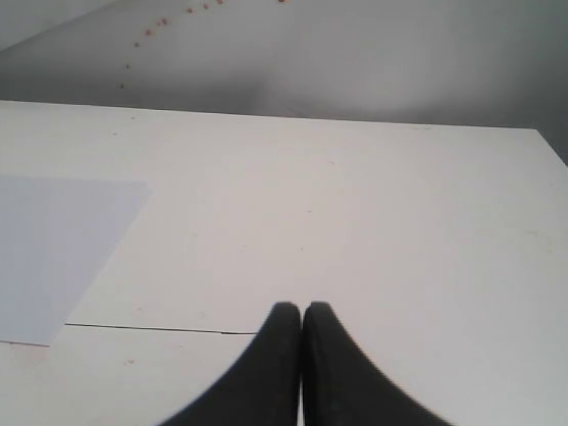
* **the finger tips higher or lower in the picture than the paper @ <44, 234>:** lower
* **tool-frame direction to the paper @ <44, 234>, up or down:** down
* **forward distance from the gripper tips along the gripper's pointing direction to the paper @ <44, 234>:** 30.7 cm
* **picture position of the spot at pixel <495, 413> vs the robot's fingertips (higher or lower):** lower
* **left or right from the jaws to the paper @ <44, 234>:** left
